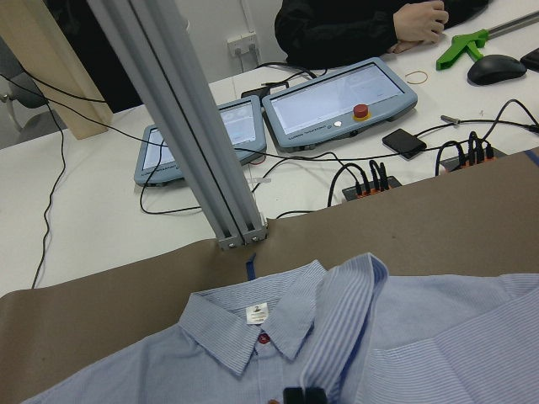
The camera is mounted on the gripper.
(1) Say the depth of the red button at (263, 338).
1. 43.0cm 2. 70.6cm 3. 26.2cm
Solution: 1
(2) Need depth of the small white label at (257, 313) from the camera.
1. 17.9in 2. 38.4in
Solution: 1
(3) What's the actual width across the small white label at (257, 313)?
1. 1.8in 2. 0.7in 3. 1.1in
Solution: 3
